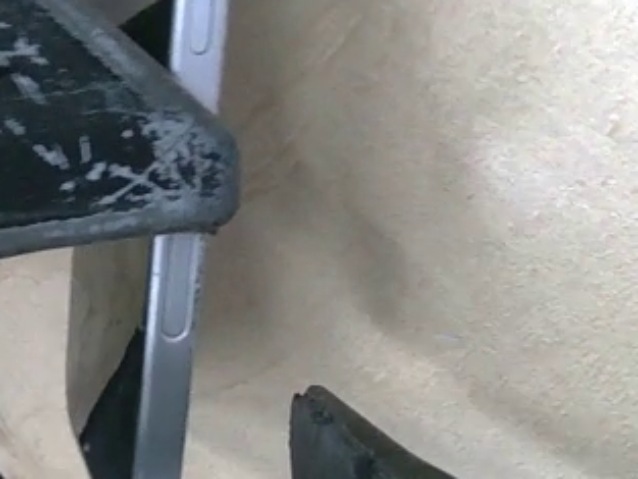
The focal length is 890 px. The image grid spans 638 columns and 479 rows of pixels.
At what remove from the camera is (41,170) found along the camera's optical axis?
10.5cm

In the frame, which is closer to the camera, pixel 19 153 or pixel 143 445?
pixel 19 153

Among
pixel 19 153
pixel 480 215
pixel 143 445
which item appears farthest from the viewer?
pixel 480 215

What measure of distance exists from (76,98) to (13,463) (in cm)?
17.2

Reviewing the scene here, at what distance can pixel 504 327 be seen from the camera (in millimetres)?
159

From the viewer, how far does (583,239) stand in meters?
0.15

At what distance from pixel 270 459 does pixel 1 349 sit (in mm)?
91

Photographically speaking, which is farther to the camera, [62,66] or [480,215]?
[480,215]

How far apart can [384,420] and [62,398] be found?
0.310 ft

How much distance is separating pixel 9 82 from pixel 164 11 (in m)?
0.03

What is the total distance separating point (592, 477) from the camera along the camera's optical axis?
0.512 ft

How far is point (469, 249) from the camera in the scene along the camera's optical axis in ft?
0.53

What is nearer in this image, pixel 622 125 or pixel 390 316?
pixel 622 125

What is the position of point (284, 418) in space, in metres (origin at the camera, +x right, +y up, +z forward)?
(-0.008, -0.038, 0.187)

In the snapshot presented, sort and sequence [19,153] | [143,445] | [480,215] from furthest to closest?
[480,215] → [143,445] → [19,153]

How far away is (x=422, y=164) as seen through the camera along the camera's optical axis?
0.16 metres

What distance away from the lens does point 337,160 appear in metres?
0.17

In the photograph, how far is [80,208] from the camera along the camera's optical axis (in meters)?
0.11

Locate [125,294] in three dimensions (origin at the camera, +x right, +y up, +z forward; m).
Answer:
(-0.031, -0.009, 0.139)

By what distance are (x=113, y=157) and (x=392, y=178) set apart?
0.07 metres

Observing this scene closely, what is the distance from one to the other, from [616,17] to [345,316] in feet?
0.23

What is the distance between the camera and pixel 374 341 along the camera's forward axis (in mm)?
173

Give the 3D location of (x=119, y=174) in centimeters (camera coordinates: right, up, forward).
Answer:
(-2.5, 0.8, 11.0)
